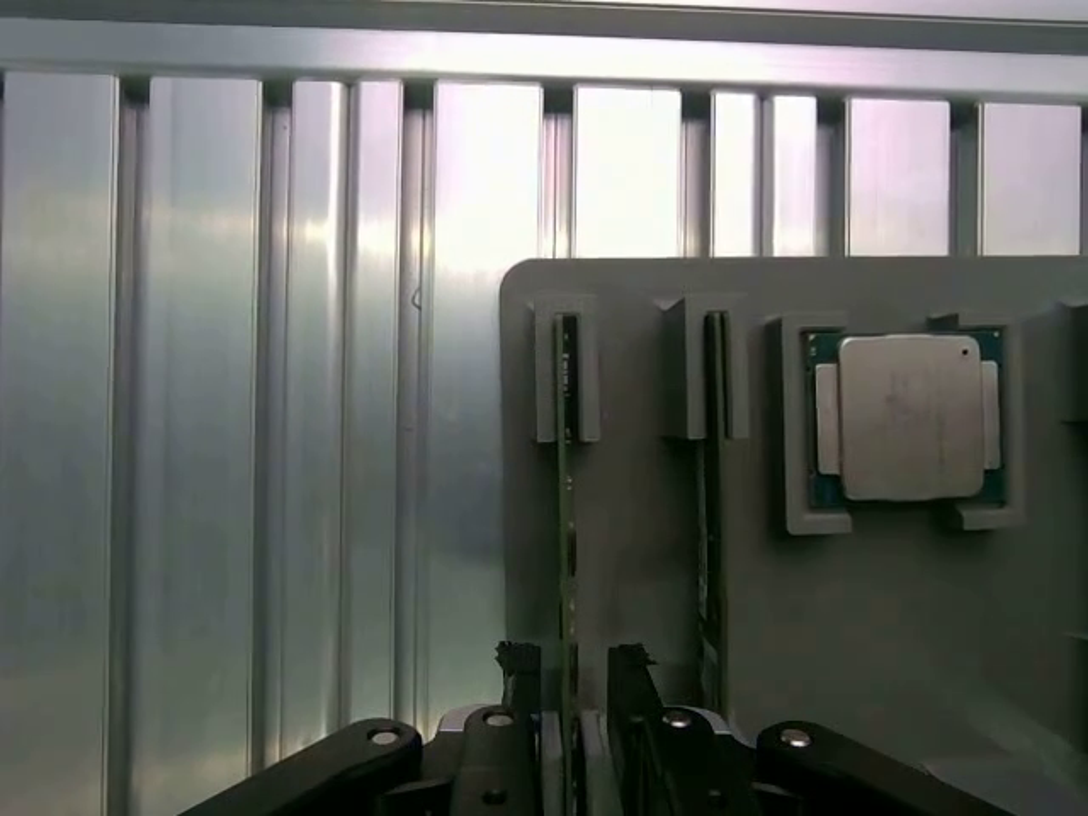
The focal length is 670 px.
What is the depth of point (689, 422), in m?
0.160
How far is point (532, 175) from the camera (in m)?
0.189
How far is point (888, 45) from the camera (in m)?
0.195
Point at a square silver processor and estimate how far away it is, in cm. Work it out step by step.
Pixel: (912, 415)
Endpoints: (912, 335), (912, 500)
Apparent size = 500 - 335 = 165 px
Actual size ≈ 4.3 cm
Depth = focal length × actual size / apparent size = 670 × 4.3 / 165 = 17.5 cm
